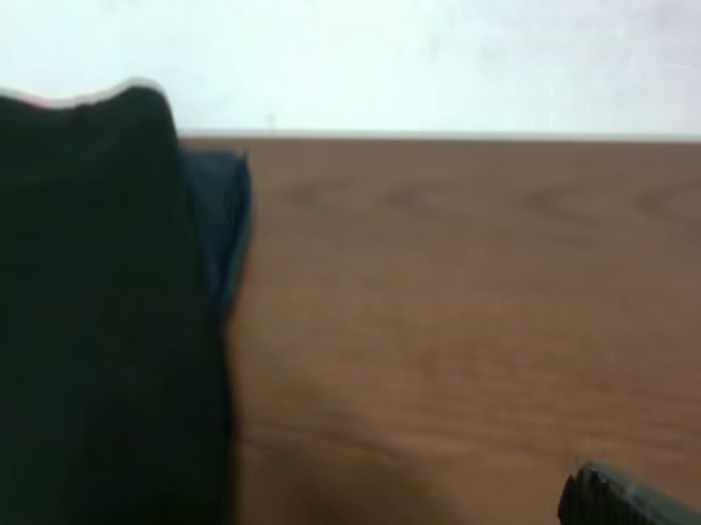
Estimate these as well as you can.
Q1. Give the pixel coordinates of the white wall.
A1. 516,26

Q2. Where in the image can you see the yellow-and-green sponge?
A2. This photo doesn't show any yellow-and-green sponge.

